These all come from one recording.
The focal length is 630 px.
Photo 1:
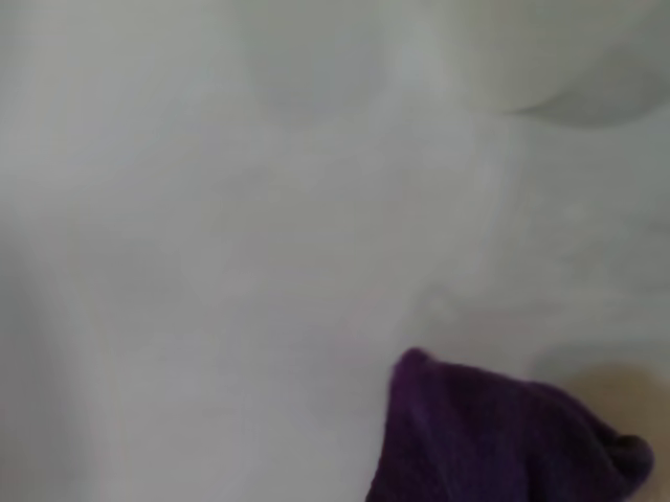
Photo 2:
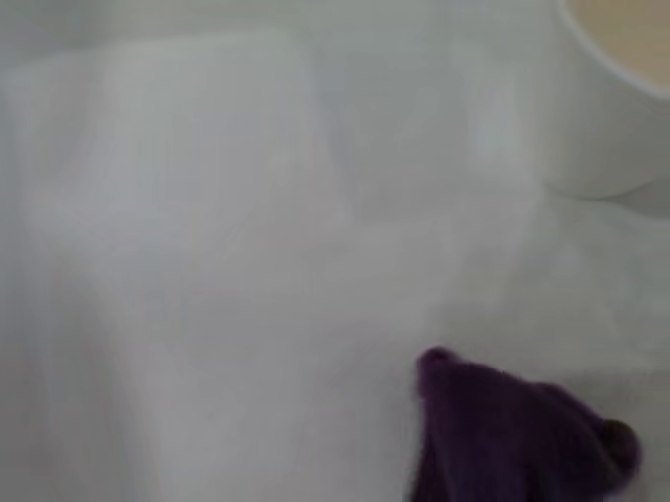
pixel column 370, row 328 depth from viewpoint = 20.3 cm
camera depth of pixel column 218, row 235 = 21.3 cm
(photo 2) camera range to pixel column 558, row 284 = 20.4 cm
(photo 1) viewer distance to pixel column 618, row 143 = 20.9 cm
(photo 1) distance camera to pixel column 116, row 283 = 20.4 cm
